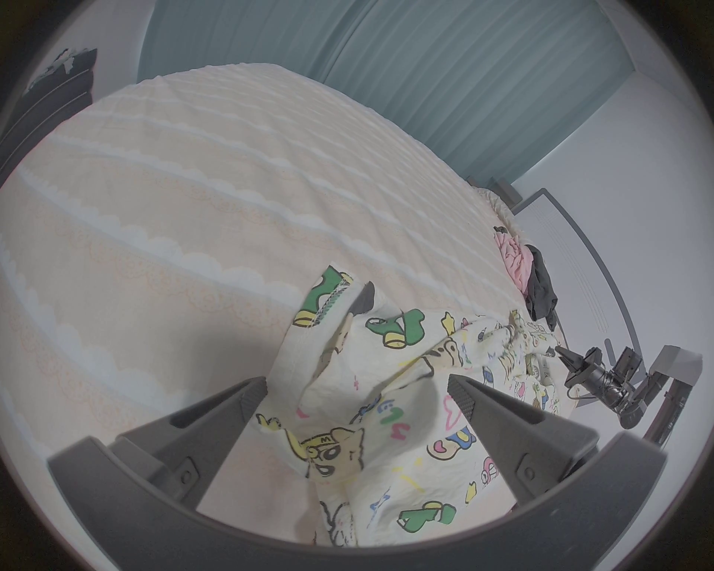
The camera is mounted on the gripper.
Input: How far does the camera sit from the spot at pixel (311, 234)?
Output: ~16.1 cm
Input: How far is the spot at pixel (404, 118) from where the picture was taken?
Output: ~101.8 cm
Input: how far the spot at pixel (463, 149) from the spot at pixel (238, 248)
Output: ~170.2 cm
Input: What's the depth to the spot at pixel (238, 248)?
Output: ~11.9 cm
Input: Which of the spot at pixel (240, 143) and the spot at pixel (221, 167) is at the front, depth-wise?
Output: the spot at pixel (221, 167)
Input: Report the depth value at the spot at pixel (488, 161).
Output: ~124.3 cm
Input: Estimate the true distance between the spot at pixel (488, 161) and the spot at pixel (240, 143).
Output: ~185.7 cm
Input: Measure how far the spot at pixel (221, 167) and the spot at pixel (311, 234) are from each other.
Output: ~11.4 cm
